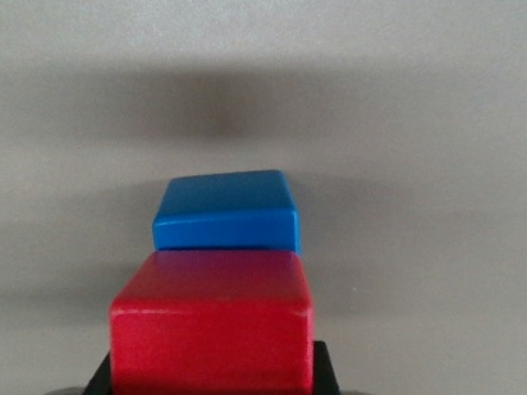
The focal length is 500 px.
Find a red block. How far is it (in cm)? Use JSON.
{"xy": [211, 325], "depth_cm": 12.2}
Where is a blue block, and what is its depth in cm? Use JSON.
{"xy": [243, 210], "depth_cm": 17.2}
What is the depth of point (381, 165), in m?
0.215
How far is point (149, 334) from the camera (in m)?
0.122
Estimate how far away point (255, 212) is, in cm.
17.1
